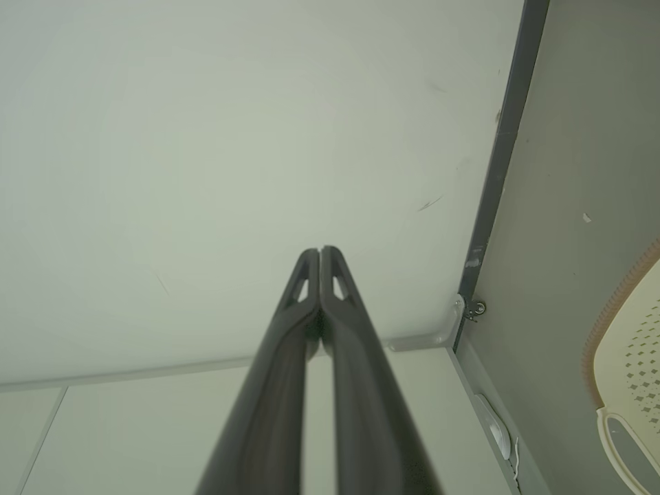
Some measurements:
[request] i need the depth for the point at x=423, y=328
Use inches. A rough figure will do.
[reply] Approximately 42 inches.
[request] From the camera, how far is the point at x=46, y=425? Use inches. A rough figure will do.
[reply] 32 inches.
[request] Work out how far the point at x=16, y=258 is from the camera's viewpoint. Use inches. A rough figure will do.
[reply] The camera is 27 inches from the point at x=16, y=258.
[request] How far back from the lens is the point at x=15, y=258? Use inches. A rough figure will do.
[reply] Somewhere near 27 inches.
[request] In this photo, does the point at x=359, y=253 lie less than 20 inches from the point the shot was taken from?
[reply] no
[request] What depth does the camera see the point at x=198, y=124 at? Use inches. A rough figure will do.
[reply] Maybe 23 inches.
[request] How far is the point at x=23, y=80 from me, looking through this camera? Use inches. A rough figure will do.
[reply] 19 inches or so.
